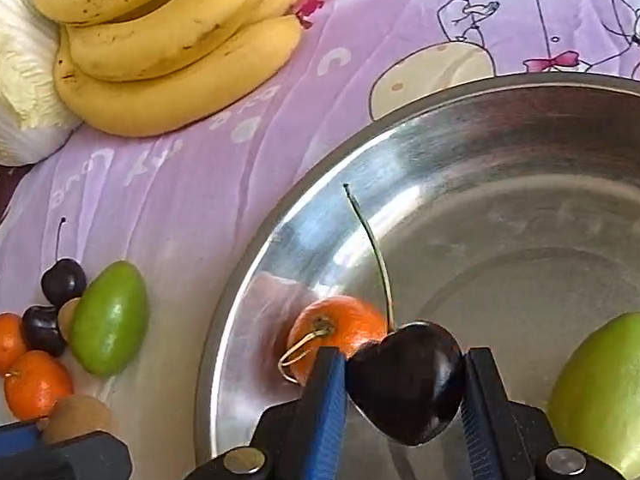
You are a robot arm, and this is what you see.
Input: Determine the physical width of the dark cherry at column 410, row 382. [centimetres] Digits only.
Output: 2.7
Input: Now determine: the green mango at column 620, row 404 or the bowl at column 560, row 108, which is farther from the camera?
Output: bowl
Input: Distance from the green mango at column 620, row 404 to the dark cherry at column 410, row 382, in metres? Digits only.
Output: 0.067
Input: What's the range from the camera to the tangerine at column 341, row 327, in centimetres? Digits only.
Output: 17.4
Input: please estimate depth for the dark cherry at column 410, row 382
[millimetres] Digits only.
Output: 111
